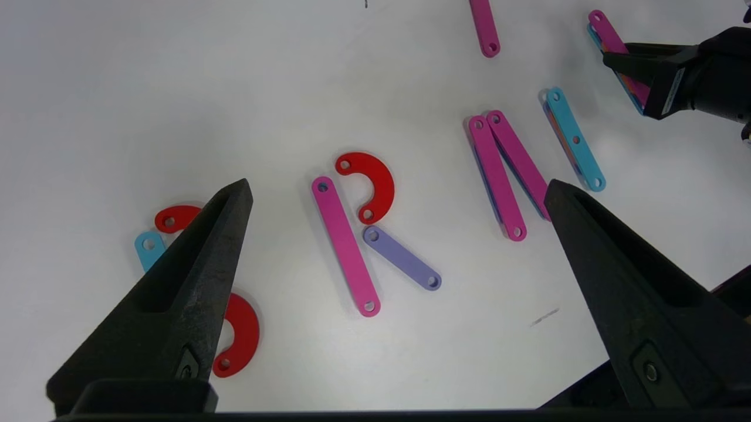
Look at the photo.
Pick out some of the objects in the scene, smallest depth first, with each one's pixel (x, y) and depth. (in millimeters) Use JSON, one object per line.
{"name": "red curved plastic piece", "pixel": [171, 220], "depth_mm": 319}
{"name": "red curved plastic piece", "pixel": [243, 319], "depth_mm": 319}
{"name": "purple plastic bar", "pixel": [335, 221], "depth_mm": 336}
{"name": "purple plastic bar", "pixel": [389, 248], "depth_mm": 349}
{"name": "red curved plastic piece", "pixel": [380, 176], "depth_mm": 354}
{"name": "purple plastic bar", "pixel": [493, 170], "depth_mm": 370}
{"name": "purple plastic bar", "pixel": [529, 175], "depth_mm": 377}
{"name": "purple plastic bar", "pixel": [486, 28], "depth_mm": 389}
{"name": "purple plastic bar", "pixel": [611, 42], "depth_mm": 407}

